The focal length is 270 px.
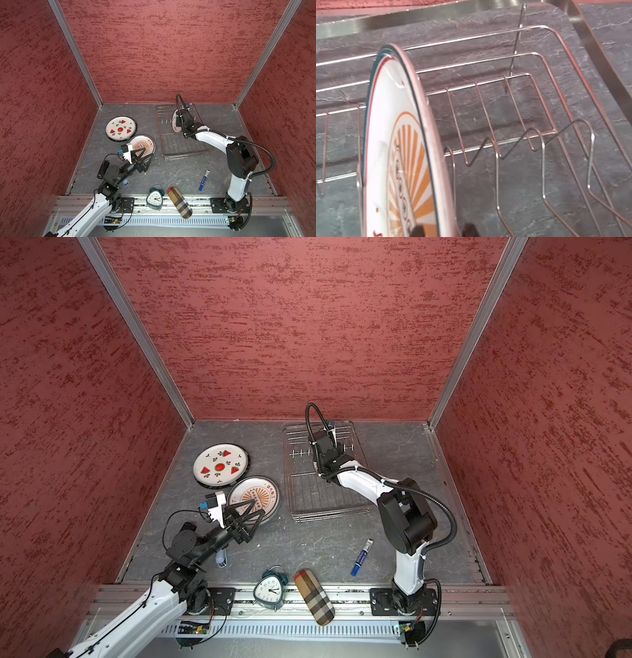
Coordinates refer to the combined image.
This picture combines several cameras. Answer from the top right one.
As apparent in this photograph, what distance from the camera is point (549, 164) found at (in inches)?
11.01

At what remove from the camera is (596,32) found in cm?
35.9

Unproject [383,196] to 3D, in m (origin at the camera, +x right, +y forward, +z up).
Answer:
(-0.064, 0.190, -0.050)

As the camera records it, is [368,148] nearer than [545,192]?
Yes

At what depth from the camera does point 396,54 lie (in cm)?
11.9

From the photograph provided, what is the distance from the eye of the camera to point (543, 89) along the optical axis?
316 mm

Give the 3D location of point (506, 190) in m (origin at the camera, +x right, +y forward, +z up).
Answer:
(0.027, 0.265, -0.060)

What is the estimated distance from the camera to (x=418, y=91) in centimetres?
9.7

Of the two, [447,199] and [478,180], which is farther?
[478,180]

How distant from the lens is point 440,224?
7.8 centimetres

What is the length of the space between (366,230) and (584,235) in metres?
0.179

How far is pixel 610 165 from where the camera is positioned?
0.287m

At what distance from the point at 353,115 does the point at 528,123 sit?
184 millimetres

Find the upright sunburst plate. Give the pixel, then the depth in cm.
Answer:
(395, 153), 17.5 cm

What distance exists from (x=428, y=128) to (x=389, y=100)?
0.305ft

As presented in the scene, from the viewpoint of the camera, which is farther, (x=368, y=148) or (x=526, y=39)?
(x=526, y=39)

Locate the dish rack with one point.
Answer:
(349,24)

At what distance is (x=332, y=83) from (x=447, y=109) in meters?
0.135

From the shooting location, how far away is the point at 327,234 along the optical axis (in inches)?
9.16
